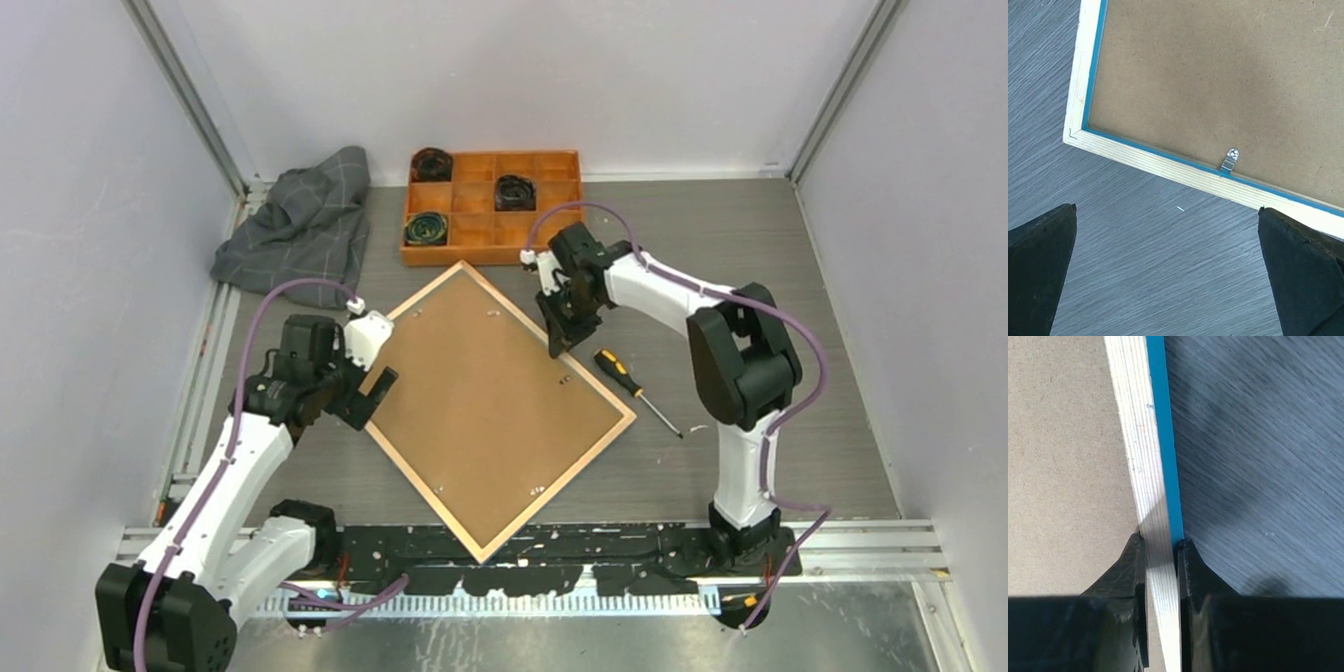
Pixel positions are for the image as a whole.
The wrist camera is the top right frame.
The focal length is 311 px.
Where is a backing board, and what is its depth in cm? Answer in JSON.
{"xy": [1299, 93], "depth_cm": 20.5}
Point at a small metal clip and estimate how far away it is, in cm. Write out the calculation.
Location: (1230, 158)
Endpoints: (1224, 173), (1236, 148)
Span in the image = sqrt((1236 - 1224)^2 + (173 - 148)^2) = 28 px
Actual span ≈ 2.1 cm
Distance = focal length * actual span / span in the image = 311 * 2.1 / 28 = 23.3 cm
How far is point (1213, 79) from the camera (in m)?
0.218
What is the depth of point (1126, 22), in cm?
22.4
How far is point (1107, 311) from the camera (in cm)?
29.6
